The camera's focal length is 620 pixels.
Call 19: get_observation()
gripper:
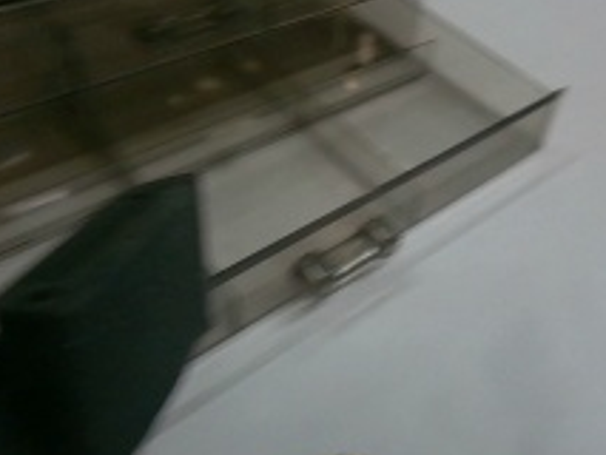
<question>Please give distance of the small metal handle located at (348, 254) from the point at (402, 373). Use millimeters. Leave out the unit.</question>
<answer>39</answer>
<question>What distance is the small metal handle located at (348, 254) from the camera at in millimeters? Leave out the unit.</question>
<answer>193</answer>
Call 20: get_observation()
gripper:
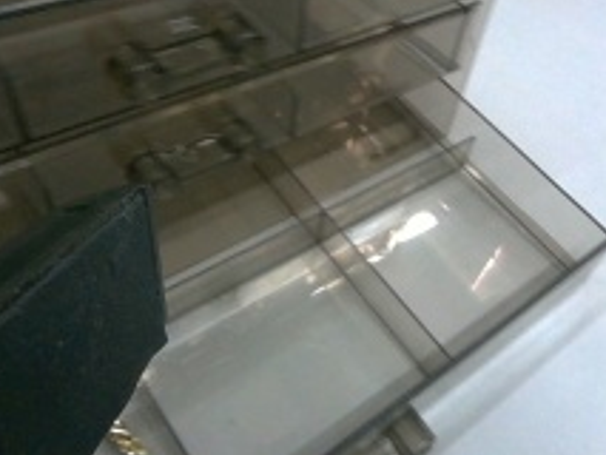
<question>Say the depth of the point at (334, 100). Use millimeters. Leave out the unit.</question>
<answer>195</answer>
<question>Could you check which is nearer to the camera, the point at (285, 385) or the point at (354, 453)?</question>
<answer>point at (354, 453)</answer>
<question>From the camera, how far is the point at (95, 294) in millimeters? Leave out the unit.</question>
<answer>77</answer>
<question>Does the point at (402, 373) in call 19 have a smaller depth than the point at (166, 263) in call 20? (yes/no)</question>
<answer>Yes.</answer>
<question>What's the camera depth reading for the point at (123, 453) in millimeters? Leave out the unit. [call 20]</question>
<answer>176</answer>
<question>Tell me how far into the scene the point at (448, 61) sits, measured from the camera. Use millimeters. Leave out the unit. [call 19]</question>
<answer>269</answer>
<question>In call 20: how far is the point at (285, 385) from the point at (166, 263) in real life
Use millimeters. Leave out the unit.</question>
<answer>57</answer>
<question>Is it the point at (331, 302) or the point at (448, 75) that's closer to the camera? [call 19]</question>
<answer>point at (331, 302)</answer>
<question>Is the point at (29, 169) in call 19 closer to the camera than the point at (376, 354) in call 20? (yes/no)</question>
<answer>No.</answer>
